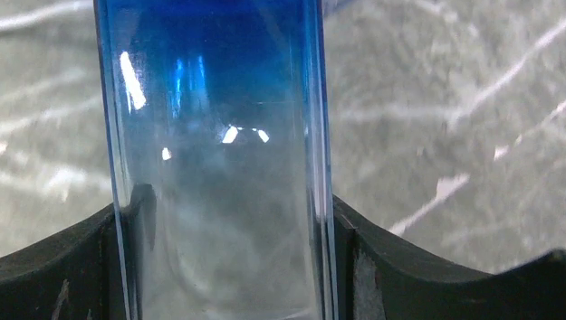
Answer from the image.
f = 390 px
the spot at pixel (98, 234) depth estimate ... 95 mm.
the spot at pixel (79, 99) z distance from camera ... 158 mm.
farther from lens, the spot at pixel (223, 32) or the spot at pixel (497, 241) ... The spot at pixel (497, 241).
nearest pick (the spot at pixel (362, 194), the spot at pixel (58, 150)) ... The spot at pixel (58, 150).
true distance the spot at pixel (79, 99) to the spot at pixel (58, 150) ... 23 mm.
the spot at pixel (501, 218) depth value ... 230 mm.
